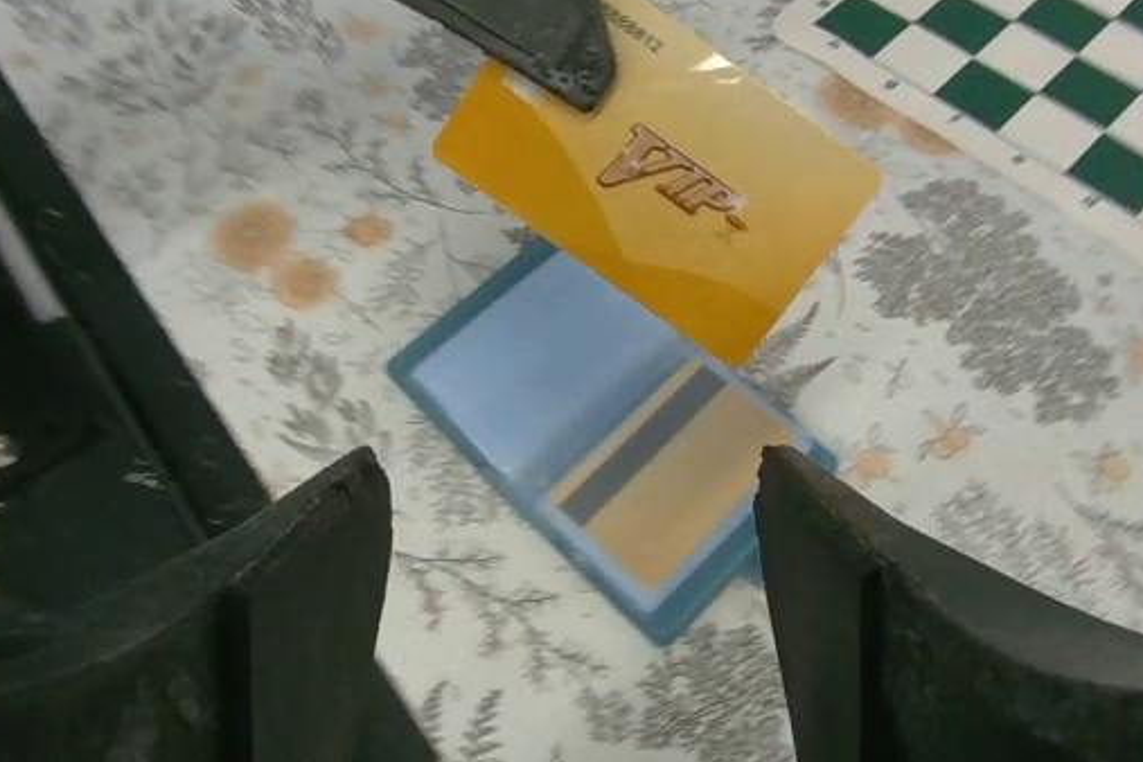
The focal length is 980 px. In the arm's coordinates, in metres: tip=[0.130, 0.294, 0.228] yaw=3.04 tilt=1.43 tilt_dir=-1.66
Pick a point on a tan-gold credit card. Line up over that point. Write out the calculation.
Tan-gold credit card: at (684, 185)
Going straight down, the gripper lands at: (616, 738)
Error right in the image ~ 0.022 m
Error up in the image ~ 0.078 m
Image right, in the arm's axes = (cos(yaw), sin(yaw)) = (cos(3.04), sin(3.04)) = (-0.995, 0.101)
Image up, in the arm's axes = (-sin(yaw), cos(yaw)) = (-0.101, -0.995)
Move = error right * image right + error up * image up = 0.022 * (-0.995, 0.101) + 0.078 * (-0.101, -0.995) = (-0.030, -0.075) m
Goal = tip + move = (0.130, 0.294) + (-0.030, -0.075) = (0.100, 0.219) m
Length of the move = sqrt((-0.030)**2 + (-0.075)**2) = 0.081 m
Already lined up (within 0.02 m)? 0.081 >= 0.02, so no
